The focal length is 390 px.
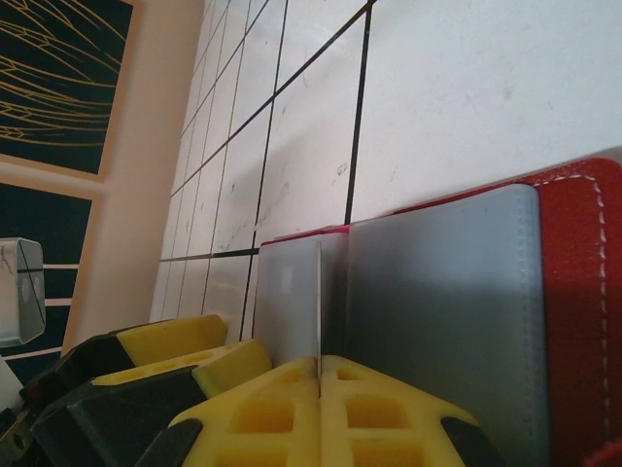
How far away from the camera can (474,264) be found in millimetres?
79

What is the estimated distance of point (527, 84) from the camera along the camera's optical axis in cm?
8.8

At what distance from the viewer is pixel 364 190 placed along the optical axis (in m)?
0.138

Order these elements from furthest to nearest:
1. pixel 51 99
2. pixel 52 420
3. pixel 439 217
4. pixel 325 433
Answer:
pixel 51 99
pixel 52 420
pixel 439 217
pixel 325 433

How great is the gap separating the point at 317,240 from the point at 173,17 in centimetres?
73.2

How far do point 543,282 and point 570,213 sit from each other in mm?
13

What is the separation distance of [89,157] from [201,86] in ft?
0.786

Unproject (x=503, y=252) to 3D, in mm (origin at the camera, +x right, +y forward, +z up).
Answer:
(37, 74, -3)

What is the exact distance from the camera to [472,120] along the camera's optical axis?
0.100m

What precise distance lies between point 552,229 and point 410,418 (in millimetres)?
42

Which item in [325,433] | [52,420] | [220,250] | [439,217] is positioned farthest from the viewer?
[220,250]

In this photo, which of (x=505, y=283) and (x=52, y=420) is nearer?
(x=505, y=283)

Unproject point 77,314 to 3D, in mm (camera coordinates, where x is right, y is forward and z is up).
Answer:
(-359, 585, -119)

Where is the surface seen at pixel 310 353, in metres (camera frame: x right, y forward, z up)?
(0.000, 0.126, -0.038)

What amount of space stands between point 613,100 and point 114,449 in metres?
0.151

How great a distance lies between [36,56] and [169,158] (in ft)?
0.803

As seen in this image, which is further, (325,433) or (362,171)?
(362,171)

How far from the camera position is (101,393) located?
11.5cm

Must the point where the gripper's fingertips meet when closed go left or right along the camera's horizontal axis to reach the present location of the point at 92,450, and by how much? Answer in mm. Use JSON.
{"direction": "left", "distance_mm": 67}

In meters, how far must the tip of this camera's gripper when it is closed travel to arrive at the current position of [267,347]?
0.069

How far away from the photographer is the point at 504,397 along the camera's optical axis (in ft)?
0.227

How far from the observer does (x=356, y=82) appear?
0.157 meters

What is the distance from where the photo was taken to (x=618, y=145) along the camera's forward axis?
0.227 feet

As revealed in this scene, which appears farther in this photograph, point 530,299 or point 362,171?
point 362,171

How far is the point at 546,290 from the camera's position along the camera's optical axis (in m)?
0.068

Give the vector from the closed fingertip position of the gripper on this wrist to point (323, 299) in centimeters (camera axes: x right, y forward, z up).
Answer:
(0.2, 3.1, 1.5)

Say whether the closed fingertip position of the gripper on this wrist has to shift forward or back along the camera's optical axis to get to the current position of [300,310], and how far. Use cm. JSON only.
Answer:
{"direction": "forward", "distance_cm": 4.1}
